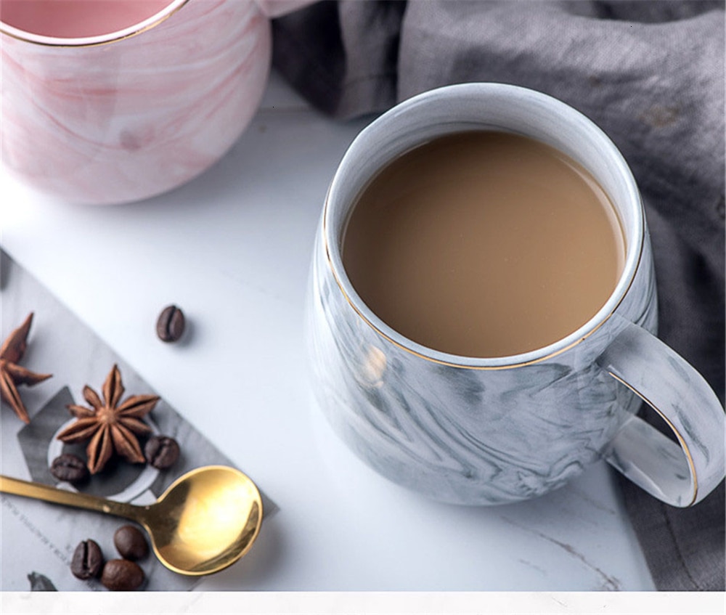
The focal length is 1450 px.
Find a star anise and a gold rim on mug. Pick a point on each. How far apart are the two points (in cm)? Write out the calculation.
Star anise: pixel (109, 423), depth ≈ 44.7 cm
Gold rim on mug: pixel (497, 96), depth ≈ 38.6 cm
Gap in the image plane ≈ 14.7 cm
Depth gap = 44.7 − 38.6 = 6.1 cm
Straight-line distance = √(gap in the image plane² + depth gap²) = √(14.7² + 6.1²) = 15.9 cm
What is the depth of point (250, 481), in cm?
44.6
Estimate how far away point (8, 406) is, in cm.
45.9
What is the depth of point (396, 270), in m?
0.39
